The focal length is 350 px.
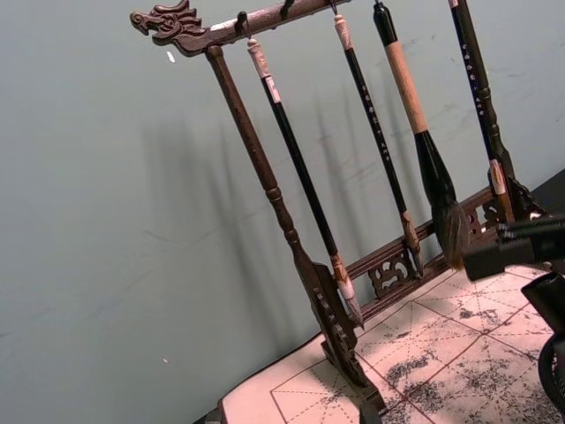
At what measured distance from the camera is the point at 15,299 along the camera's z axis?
31.4 cm

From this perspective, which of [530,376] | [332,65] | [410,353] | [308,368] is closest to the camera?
[530,376]

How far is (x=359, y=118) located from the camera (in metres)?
0.400

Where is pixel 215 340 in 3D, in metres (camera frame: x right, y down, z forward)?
(-0.075, 0.148, 0.383)

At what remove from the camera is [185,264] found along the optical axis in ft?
1.188

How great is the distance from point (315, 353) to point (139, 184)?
23.0 centimetres

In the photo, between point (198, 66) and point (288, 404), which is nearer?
point (288, 404)

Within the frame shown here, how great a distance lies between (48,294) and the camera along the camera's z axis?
323 mm

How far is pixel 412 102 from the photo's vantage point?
0.921ft

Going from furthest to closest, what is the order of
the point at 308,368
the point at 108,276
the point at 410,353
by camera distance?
1. the point at 108,276
2. the point at 308,368
3. the point at 410,353

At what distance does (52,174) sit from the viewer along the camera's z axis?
1.012 feet

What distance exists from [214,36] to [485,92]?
0.734 feet

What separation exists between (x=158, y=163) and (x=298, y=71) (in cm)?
17.2

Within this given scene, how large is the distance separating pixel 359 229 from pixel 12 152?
0.354m

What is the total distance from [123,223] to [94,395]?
0.180m

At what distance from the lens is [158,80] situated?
0.325 metres

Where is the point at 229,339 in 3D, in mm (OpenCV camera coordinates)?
(-60, 149, 388)

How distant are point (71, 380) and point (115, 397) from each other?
0.155 feet

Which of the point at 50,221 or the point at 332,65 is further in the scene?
the point at 332,65

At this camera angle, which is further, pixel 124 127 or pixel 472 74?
pixel 124 127

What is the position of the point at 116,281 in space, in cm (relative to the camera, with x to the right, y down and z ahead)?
(-16.6, 7.4, 34.1)

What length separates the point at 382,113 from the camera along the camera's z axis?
40.9 centimetres

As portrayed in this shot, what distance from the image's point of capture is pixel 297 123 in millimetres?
374
